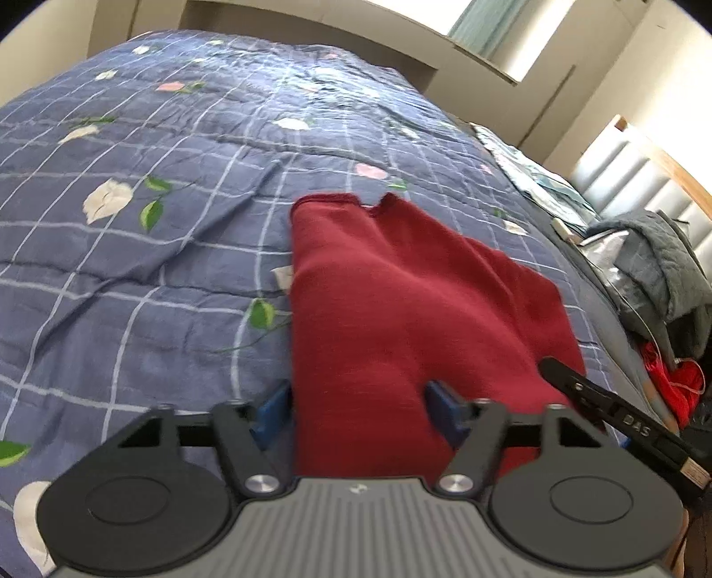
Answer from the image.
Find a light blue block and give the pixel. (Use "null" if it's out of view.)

null

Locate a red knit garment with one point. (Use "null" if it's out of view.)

(401, 303)

